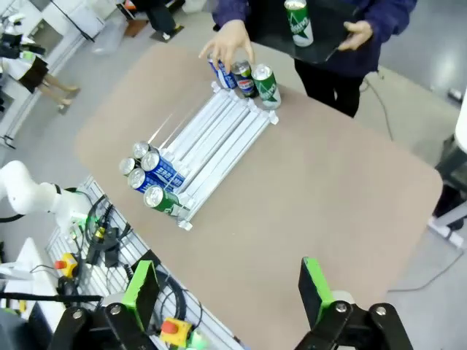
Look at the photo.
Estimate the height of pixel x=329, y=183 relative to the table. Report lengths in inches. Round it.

0in

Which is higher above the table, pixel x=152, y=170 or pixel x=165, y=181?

pixel x=152, y=170

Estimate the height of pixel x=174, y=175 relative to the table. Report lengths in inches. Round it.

3in

